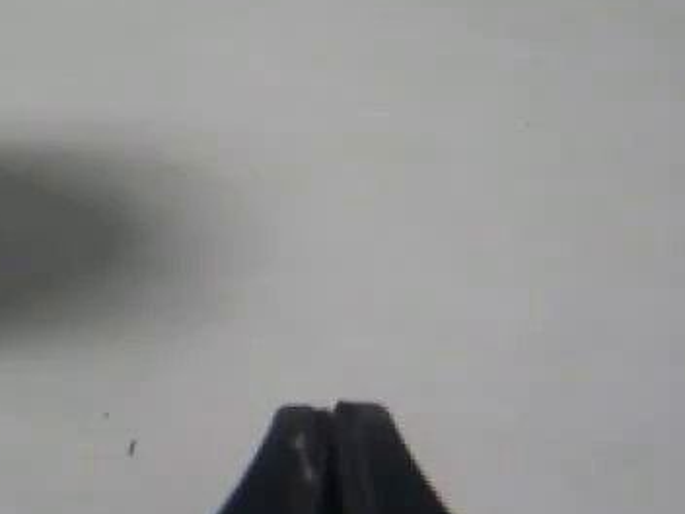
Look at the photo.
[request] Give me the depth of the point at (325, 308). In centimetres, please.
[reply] The camera is 31.8 centimetres from the point at (325, 308).
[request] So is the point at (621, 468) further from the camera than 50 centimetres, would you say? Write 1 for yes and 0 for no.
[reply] 0
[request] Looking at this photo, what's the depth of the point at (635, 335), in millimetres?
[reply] That's 326 millimetres.
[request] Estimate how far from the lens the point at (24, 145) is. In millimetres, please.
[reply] The point at (24, 145) sits about 337 millimetres away.
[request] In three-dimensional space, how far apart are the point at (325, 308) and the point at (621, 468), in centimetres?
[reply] About 10.5 centimetres apart.
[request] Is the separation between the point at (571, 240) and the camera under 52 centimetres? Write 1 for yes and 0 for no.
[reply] 1
